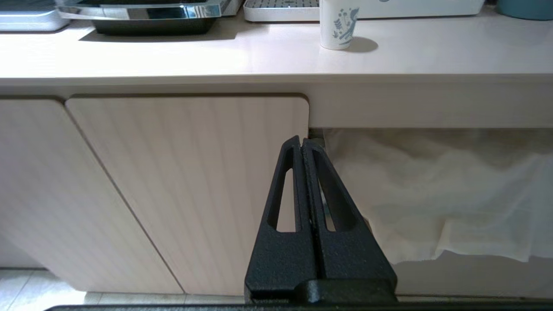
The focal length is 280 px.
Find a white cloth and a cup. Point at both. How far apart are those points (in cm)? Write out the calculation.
White cloth: pixel (450, 187), depth ≈ 72.7 cm
Cup: pixel (338, 12), depth ≈ 43.5 cm
Offset across the image ≈ 46.6 cm
Depth offset = 72.7 − 43.5 = 29.2 cm
Straight-line distance = √(offset across the image² + depth offset²) = √(46.6² + 29.2²) = 55.0 cm
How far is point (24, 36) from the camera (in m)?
0.57
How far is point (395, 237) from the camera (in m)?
0.76
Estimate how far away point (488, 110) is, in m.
0.46
